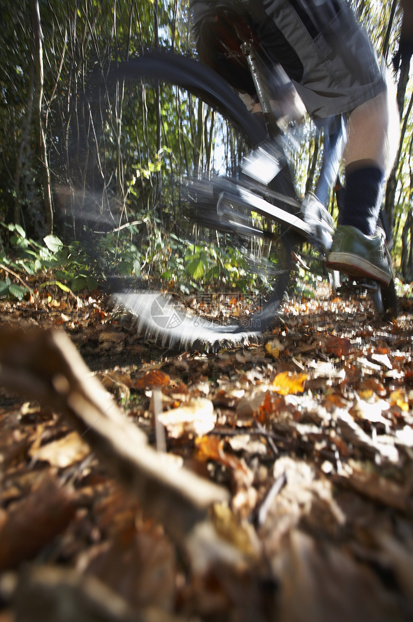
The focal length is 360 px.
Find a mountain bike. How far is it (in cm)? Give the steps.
Location: (245, 188)
Edges: (227, 14), (257, 337)
Span in pixels = sqrt((257 - 227)^2 + (337 - 14)^2) = 324 px
Actual span: about 98.0 cm
Depth = focal length * actual span / span in pixels = 360 * 98.0 / 324 = 108.9 cm
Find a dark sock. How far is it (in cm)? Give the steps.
Location: (362, 198)
Edges: (361, 232), (367, 166)
Span in pixels = sqrt((367 - 361)^2 + (232 - 166)^2) = 66 px
Actual span: about 18.2 cm
Depth = focal length * actual span / span in pixels = 360 * 18.2 / 66 = 99.3 cm
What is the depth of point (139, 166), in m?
1.503
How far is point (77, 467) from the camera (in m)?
0.487
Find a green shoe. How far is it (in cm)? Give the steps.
Location: (360, 254)
Edges: (333, 241), (392, 271)
Span in pixels = sqrt((392 - 333)^2 + (271 - 241)^2) = 66 px
Actual span: about 18.5 cm
Depth = focal length * actual span / span in pixels = 360 * 18.5 / 66 = 100.9 cm
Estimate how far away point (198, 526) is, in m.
0.382
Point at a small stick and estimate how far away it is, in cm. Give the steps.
Location: (271, 498)
Edges: (258, 522), (284, 471)
Span in pixels = sqrt((284 - 258)^2 + (522 - 471)^2) = 57 px
Actual span: about 7.6 cm
Depth = focal length * actual span / span in pixels = 360 * 7.6 / 57 = 48.0 cm
